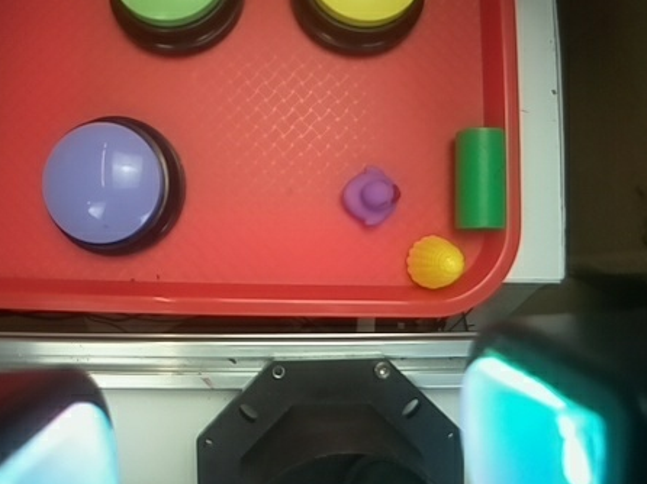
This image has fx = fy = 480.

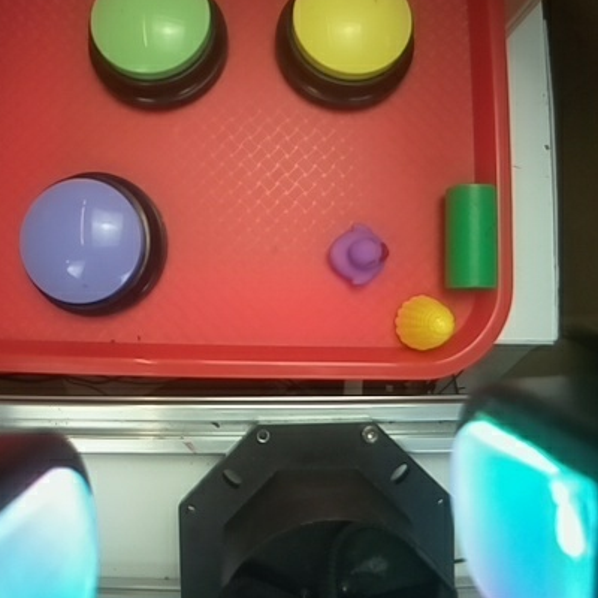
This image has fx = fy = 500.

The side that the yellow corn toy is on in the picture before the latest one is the right.
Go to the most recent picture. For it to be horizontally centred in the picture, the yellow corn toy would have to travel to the left.
